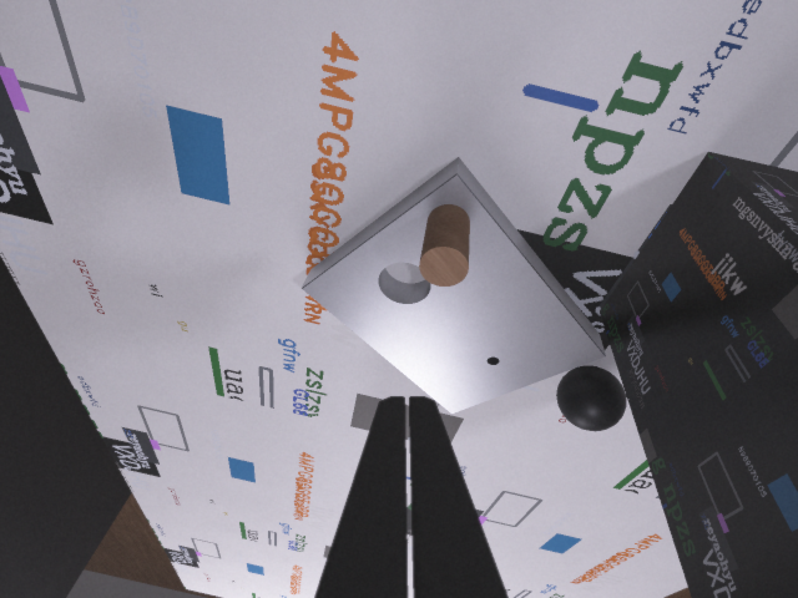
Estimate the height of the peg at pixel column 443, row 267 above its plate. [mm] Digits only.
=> 35
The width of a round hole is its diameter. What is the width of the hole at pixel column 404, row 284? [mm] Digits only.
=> 29
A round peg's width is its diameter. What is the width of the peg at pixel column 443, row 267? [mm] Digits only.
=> 20
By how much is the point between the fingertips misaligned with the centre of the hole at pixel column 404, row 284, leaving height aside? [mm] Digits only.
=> 64
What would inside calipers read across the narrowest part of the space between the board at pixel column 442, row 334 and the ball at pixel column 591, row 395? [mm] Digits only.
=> 8
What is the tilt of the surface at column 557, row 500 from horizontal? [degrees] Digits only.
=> 0
